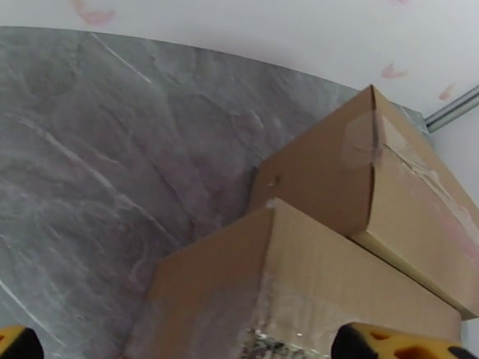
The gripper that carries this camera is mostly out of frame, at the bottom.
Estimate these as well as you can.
jaw tip to the taped brown cardboard box at x=246, y=308 distance	2.1 in.
